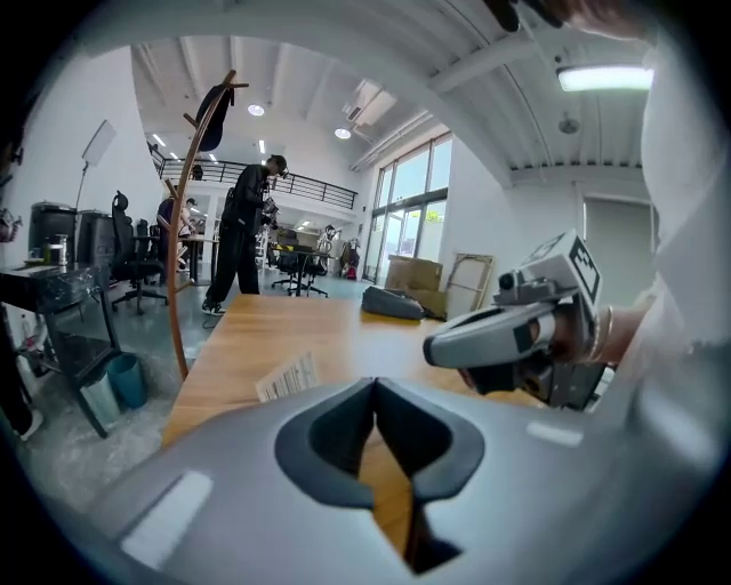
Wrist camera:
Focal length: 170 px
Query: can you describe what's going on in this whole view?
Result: it's a fisheye view of a bright, white-walled workshop or office with a wooden table in front and a gripper's dark jaws at the bottom. a hand on the right holds another grey gripper device with a black and white marker on it, and a dark grey pouch-like thing sits at the far end of the table. further back there's a person in black standing up, a wooden coat rack, office chairs, cardboard boxes and tall windows.
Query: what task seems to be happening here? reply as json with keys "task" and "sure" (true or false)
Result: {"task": "someone seems to be using hand-held grippers at a wooden table, but the exact job isn't clear", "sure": false}
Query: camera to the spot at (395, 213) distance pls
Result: 491 cm.
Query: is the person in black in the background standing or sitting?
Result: standing
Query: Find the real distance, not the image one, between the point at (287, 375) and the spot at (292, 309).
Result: 61 cm.
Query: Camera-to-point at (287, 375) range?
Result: 15 cm.
